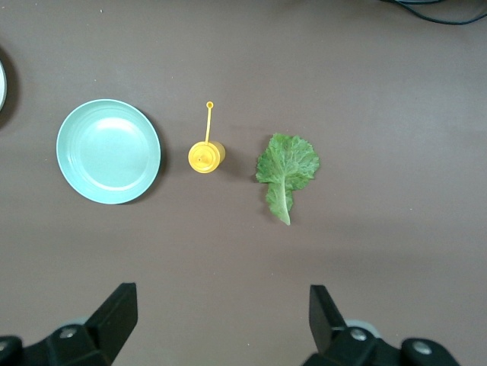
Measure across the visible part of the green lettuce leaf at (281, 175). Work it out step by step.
Physical size ≈ 14.1 cm
Opposite edges: (268, 202), (301, 138)
Size in the image = √((301 − 268)² + (202 − 138)²) = 72 px
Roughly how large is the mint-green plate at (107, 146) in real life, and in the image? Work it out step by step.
Physical size ≈ 19.9 cm
Opposite edges: (70, 113), (146, 189)
Size in the image = √((146 − 70)² + (189 − 113)²) = 107 px
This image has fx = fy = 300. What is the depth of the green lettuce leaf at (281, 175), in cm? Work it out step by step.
Distance = focal length × physical size / size in the image = 300 × 14.1 / 72 = 58.8 cm
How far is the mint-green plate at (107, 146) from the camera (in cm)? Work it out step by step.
Distance = focal length × physical size / size in the image = 300 × 19.9 / 107 = 55.8 cm
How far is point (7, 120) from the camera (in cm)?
57.2
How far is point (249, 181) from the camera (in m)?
0.591
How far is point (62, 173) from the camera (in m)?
0.585
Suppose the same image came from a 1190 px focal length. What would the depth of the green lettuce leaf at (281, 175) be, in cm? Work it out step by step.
Distance = focal length × physical size / size in the image = 1190 × 14.1 / 72 = 233.0 cm
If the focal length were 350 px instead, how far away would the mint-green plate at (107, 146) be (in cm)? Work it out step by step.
Distance = focal length × physical size / size in the image = 350 × 19.9 / 107 = 65.1 cm
